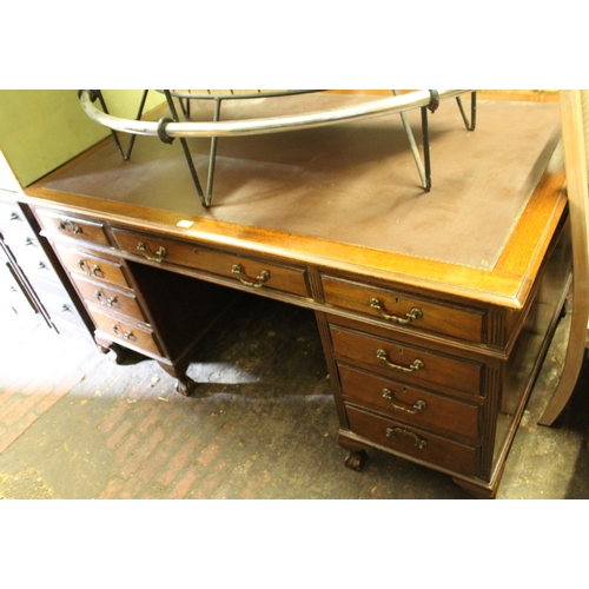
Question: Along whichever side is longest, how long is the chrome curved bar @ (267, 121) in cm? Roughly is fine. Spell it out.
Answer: ninety-two centimetres

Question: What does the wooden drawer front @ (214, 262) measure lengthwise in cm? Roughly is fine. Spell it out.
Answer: fifty-four centimetres

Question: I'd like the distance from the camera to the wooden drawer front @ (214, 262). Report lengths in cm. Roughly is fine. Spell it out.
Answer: two hundred twelve centimetres

